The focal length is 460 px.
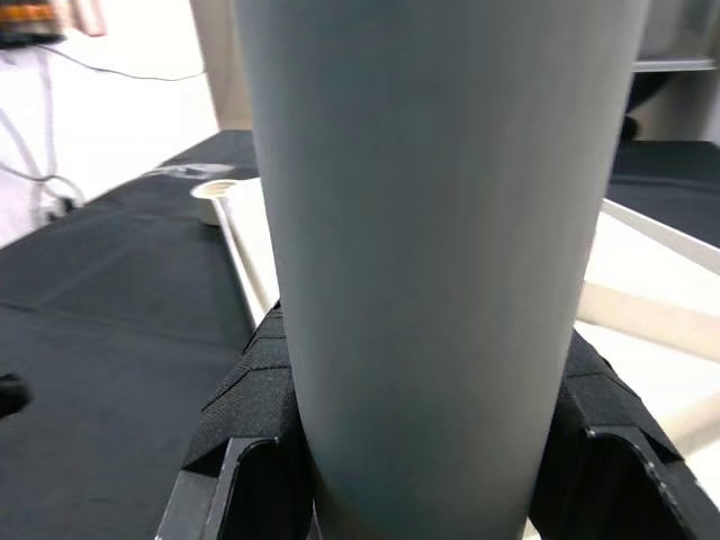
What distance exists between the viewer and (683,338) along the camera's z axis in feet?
0.93

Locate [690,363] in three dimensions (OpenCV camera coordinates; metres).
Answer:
(0.203, 0.063, 0.276)

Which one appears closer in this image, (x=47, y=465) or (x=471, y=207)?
(x=471, y=207)

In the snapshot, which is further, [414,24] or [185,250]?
[185,250]

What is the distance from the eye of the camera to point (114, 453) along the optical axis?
26.1 centimetres

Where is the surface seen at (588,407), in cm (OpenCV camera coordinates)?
(3.1, 2.0, 6.1)

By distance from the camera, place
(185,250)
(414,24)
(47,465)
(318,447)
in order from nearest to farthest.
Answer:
(414,24) → (318,447) → (47,465) → (185,250)

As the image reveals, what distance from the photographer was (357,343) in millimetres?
52

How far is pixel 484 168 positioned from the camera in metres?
0.05

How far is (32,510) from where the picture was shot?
0.23 m

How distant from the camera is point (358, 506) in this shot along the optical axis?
0.06 m

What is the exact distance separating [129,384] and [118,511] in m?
0.09

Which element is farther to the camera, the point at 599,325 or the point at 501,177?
the point at 599,325

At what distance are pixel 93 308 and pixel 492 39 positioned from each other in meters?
0.42

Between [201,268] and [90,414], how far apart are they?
0.565 ft

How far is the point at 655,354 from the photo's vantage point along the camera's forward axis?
0.928ft

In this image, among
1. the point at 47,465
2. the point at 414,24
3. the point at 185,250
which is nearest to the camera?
the point at 414,24

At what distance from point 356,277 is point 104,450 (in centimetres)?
27.8

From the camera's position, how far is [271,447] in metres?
0.06

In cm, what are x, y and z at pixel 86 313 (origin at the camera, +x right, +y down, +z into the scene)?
(-22.5, 4.3, 37.9)

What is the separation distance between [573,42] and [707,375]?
12.08 inches

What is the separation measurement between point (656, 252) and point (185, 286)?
0.39 m

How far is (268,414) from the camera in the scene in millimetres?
62
